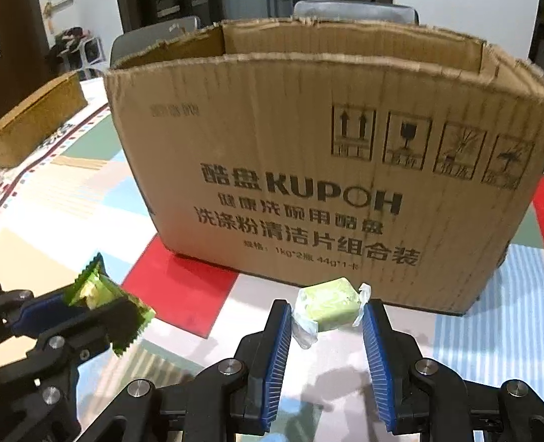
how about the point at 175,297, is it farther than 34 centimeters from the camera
no
